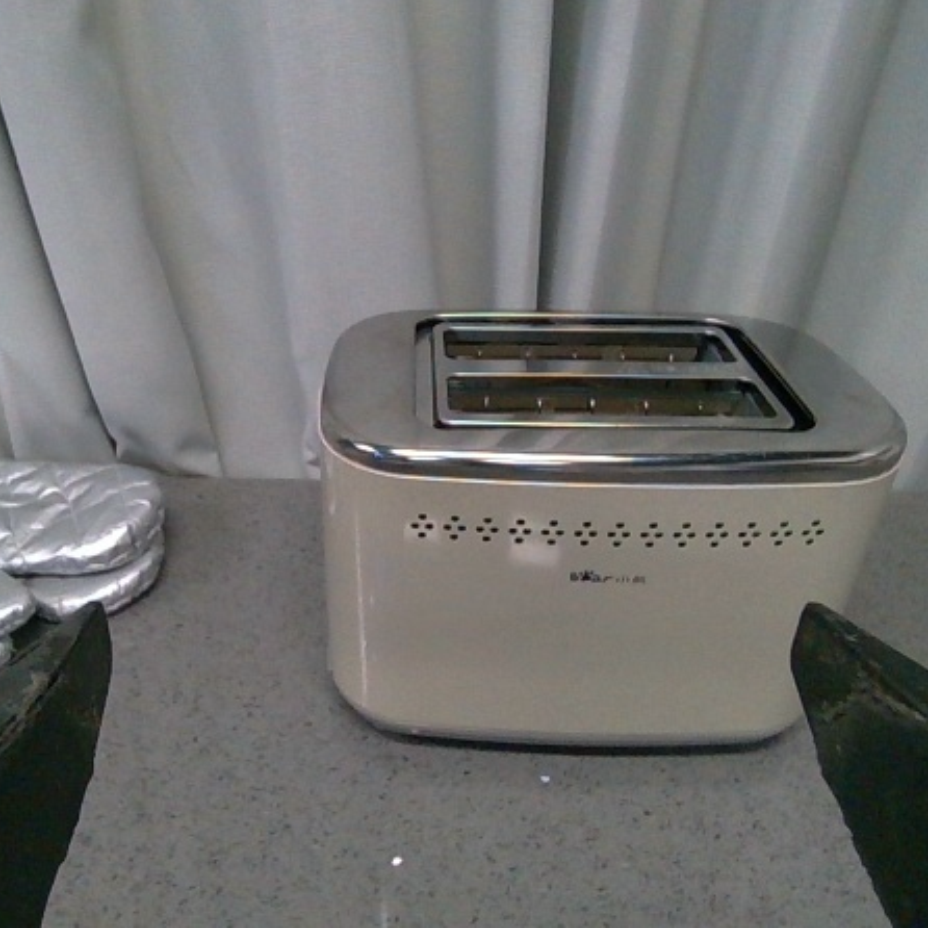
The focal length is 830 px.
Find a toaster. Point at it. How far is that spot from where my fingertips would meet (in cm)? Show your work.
Where the fingertips would meet: pixel (432, 624), depth ~ 10.0 cm
Toaster: pixel (589, 512), depth ~ 33.2 cm
Ahead = object depth - fingertip depth = 33.2 - 10.0 = 23.2 cm
Right of the fingertips ~ 8.1 cm
Down from the fingertips ~ 0.7 cm
Total distance = sqrt(ahead**2 + right**2 + down**2) = sqrt(23.2**2 + 8.1**2 + 0.7**2) = 24.6 cm
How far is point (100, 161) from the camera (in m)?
0.51
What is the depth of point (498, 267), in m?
0.55
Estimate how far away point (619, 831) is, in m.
0.38
